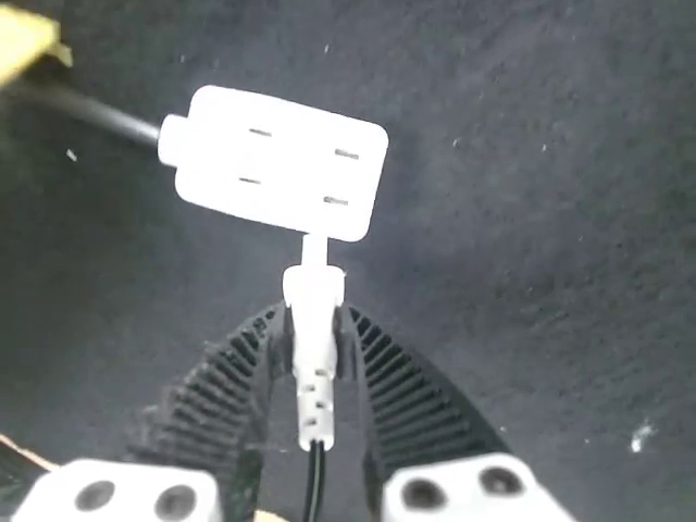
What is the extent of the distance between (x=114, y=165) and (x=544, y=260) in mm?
131

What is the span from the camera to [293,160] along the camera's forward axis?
0.125m

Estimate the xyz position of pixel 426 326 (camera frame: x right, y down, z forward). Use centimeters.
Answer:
(2.8, 2.4, 16.4)

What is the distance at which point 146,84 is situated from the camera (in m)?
0.133

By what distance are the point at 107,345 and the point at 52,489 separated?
110 mm

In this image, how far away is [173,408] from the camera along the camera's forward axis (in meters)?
0.091

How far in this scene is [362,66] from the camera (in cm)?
12.8

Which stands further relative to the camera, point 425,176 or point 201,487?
point 425,176

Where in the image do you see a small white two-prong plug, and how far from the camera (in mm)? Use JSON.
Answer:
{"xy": [313, 359], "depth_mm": 124}

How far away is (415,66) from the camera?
0.127m

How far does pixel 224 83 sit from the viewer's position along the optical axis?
5.17 inches

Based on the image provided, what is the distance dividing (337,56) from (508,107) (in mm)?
47

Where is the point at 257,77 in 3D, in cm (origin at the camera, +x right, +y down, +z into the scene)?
(-2.2, -4.6, 13.0)

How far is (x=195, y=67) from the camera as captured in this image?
13.0 cm

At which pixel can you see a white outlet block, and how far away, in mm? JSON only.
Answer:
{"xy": [276, 164], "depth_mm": 126}

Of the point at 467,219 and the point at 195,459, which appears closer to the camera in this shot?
the point at 195,459

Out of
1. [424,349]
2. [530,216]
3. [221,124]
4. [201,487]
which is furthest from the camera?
[424,349]

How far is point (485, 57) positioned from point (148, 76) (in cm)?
8.8

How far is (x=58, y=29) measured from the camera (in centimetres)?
12.7
